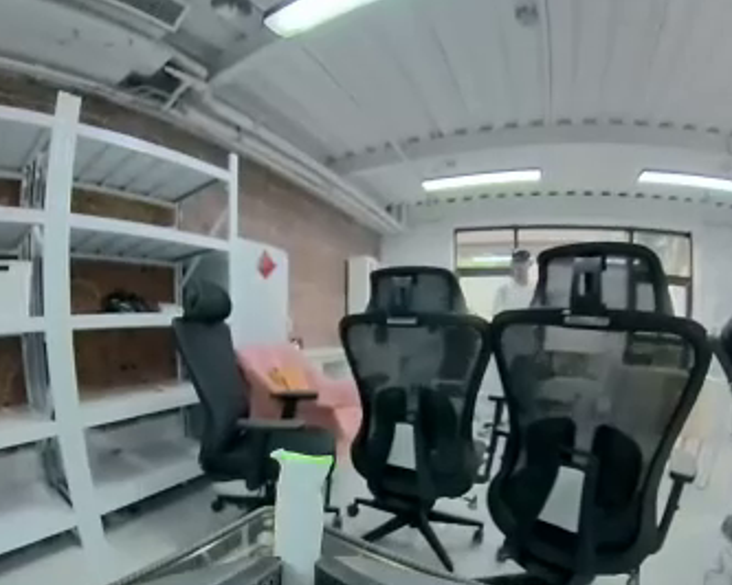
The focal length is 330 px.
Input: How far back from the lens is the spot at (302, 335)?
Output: 355.8 cm.
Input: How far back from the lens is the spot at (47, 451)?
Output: 108.5 cm.
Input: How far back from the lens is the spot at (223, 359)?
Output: 135.9 cm.
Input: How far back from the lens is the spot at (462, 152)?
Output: 334.2 cm.
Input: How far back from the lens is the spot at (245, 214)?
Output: 288.5 cm.
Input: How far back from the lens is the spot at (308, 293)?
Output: 372.1 cm.
